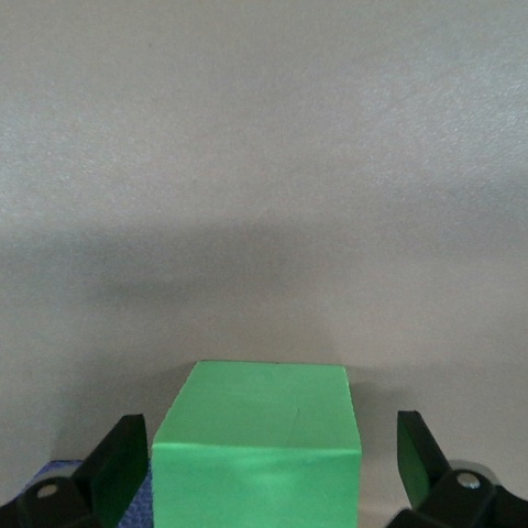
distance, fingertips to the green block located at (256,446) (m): 0.052
